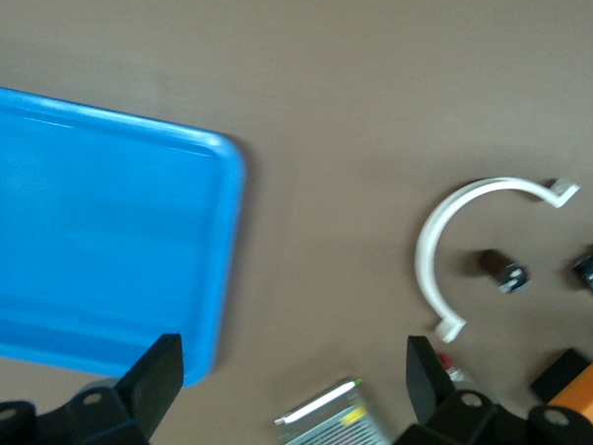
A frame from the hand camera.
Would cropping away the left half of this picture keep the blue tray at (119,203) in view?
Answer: No
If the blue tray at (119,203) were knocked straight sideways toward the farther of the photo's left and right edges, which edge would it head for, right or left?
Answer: Right
